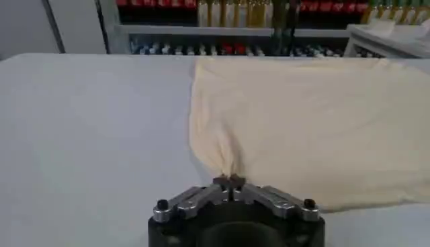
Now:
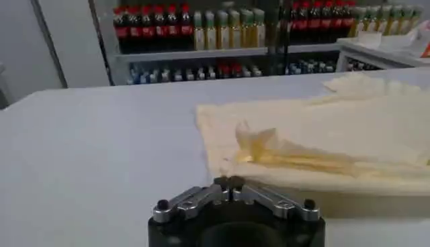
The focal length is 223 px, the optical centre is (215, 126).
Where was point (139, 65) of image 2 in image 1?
[139, 38]
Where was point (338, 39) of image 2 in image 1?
[348, 25]
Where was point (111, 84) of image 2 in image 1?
[108, 53]
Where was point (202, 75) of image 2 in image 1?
[203, 53]
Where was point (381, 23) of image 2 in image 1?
[397, 11]
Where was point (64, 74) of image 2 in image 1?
[62, 40]
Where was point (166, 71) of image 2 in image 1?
[167, 46]
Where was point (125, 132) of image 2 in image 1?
[108, 102]
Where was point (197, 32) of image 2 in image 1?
[201, 6]
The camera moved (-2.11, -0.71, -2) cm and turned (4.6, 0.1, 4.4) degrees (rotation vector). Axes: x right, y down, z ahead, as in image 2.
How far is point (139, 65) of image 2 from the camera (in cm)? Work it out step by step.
Match in image 1: (139, 38)
Lens distortion: small
Corrected for the turn = (139, 38) rotated by (-4.6, -0.1, -4.4) degrees = (135, 64)
Shift in x = 135 − 139 = -4 px, too small to triangulate
Depth ≈ 150.6 cm
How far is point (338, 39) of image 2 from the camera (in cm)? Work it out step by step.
Match in image 1: (348, 25)
Lens distortion: small
Corrected for the turn = (348, 25) rotated by (-4.6, -0.1, -4.4) degrees = (336, 37)
Shift in x = 336 − 338 = -2 px, too small to triangulate
Depth ≈ 117.4 cm
